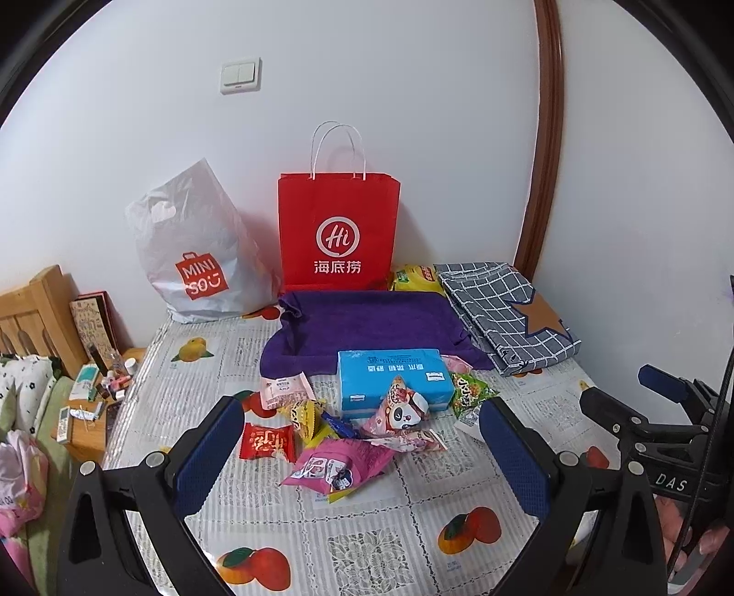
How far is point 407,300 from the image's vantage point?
0.615m

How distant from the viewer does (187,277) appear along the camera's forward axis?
0.471 meters

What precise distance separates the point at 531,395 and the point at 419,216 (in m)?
0.491

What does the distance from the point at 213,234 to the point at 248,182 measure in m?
0.196

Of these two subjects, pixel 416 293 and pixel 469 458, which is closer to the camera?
pixel 469 458

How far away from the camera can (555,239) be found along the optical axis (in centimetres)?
64.8

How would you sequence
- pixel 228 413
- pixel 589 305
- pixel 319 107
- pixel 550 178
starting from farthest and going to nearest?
1. pixel 550 178
2. pixel 589 305
3. pixel 319 107
4. pixel 228 413

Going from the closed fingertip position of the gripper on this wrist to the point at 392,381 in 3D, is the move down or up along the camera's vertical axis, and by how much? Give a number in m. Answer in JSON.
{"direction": "down", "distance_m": 0.040}

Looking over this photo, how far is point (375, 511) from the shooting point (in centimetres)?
26.4

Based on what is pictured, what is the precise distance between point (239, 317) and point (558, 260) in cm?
84.1

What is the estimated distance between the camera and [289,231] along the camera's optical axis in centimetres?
51.2

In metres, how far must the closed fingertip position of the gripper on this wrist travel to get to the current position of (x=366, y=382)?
0.235

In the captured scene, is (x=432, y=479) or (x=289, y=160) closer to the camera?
(x=432, y=479)

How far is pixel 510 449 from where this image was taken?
0.079m

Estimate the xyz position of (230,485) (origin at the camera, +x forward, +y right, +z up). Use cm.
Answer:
(26.8, -15.7, -20.0)

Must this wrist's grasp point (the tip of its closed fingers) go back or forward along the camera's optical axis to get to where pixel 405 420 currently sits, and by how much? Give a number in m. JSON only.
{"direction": "forward", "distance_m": 0.185}

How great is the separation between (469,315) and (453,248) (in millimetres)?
275

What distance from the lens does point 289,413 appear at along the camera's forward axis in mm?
338

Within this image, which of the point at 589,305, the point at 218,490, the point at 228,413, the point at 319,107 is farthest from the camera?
the point at 589,305

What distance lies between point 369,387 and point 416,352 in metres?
0.097

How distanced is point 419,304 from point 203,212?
471mm

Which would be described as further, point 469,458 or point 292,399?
point 292,399

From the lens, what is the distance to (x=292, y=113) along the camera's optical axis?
0.474 m

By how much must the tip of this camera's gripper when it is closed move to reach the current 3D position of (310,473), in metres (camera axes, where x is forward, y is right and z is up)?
(0.121, -0.052, -0.123)

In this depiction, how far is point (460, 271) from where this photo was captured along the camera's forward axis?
0.675 meters

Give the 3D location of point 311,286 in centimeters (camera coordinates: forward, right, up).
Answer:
(58.8, -10.7, 6.8)

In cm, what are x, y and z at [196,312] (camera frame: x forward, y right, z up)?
(51.0, -34.0, 1.1)
